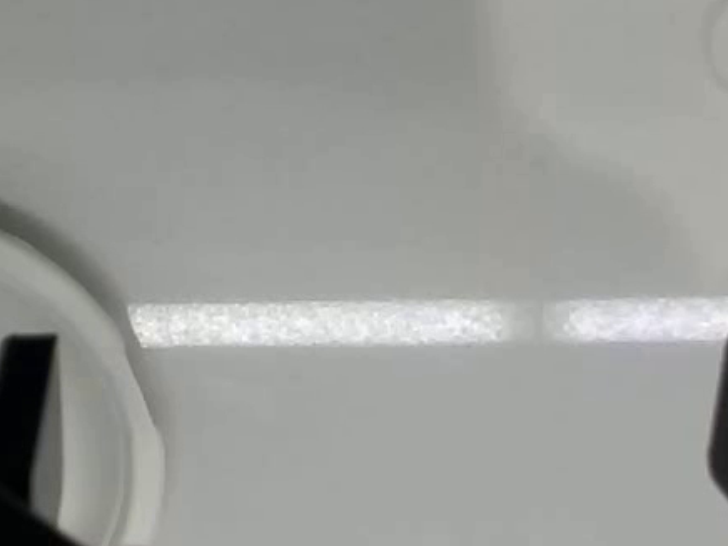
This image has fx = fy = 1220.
1. how far away is pixel (458, 379) from the camera in this shot
Tell me briefly.
The depth is 0.344 metres.
2. Give me the depth of pixel (366, 152). Tell me briefly.
Maybe 0.322 metres.
3. Can you tell how far pixel (583, 540) is from the camera? Tell me briefly.
Looks like 0.364 metres.
4. camera to pixel (595, 212) distance pls
Tell me briefly.
0.335 metres.
5. Distance from camera to pixel (516, 448): does it exceed 0.2 metres? Write 1 for yes and 0 for no.
1
